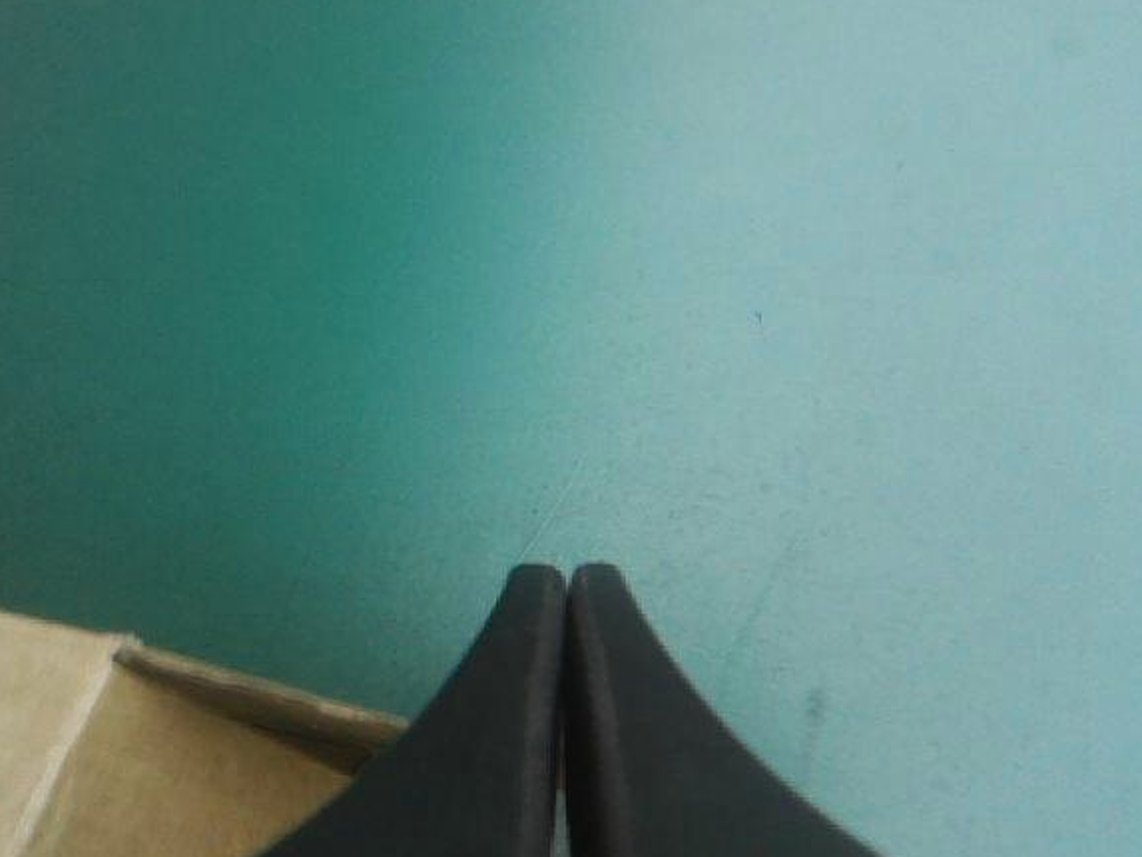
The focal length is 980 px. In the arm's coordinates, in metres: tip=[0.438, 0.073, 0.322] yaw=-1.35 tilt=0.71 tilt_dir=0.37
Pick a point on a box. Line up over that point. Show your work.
Box: at (98, 766)
Spot straight below the gripper: (637, 697)
Gap right in the picture ≈ -0.189 m
Gap up in the picture ≈ -0.026 m
Picture right, in the arm's axes = (cos(yaw), sin(yaw)) = (cos(-1.35), sin(-1.35)) = (0.219, -0.976)
Picture up, in the arm's axes = (-sin(yaw), cos(yaw)) = (0.976, 0.219)
Move = gap right × picture right + gap up × picture up = -0.189 × (0.219, -0.976) + (-0.026) × (0.976, 0.219) = (-0.067, 0.179) m
New position = tip + move = (0.438, 0.073) + (-0.067, 0.179) = (0.371, 0.252) m
Distance to move = √((-0.067)² + 0.179²) = 0.191 m
Lined up before moving (within 0.02 m)? 0.191 ≥ 0.02, so no
